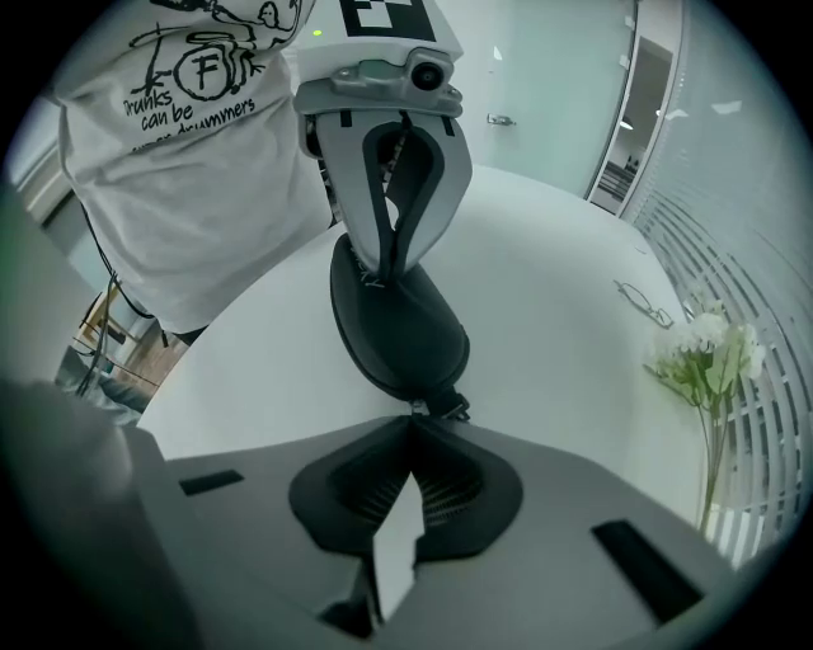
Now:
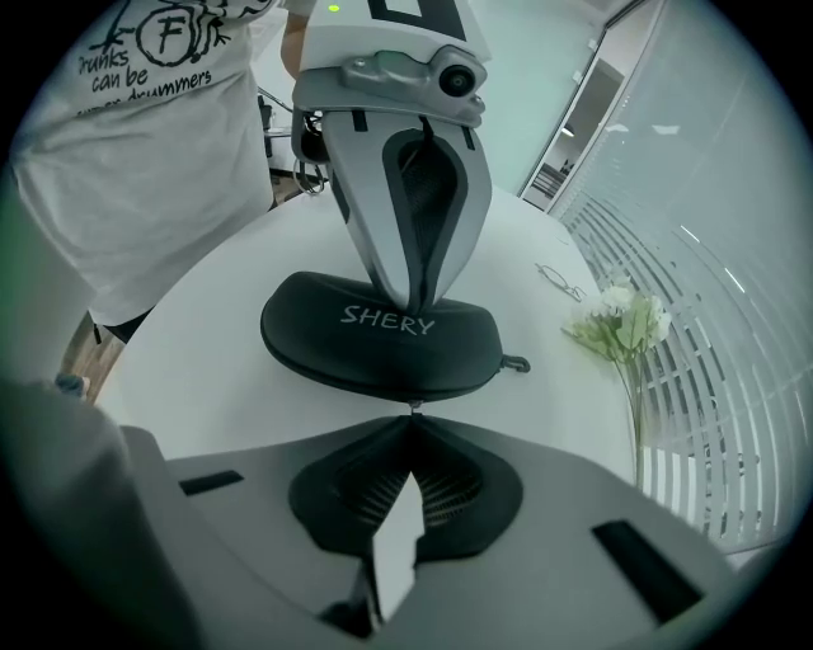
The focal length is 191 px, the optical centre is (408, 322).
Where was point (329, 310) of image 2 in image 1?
moved
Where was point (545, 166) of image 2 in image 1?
[609, 165]
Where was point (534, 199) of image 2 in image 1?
[602, 202]
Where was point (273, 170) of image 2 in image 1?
hidden
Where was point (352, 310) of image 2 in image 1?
moved
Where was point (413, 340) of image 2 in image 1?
moved
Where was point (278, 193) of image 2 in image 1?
hidden
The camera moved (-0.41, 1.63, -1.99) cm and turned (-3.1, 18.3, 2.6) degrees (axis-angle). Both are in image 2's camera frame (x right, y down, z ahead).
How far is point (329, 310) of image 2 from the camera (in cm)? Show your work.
Same point in image 1: it moved, so can't triangulate
Depth by eye ≈ 9.7 cm
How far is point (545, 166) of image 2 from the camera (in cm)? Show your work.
Same point in image 1: (609, 165)
Lens distortion: too large to triangulate
Depth by eye ≈ 114.4 cm
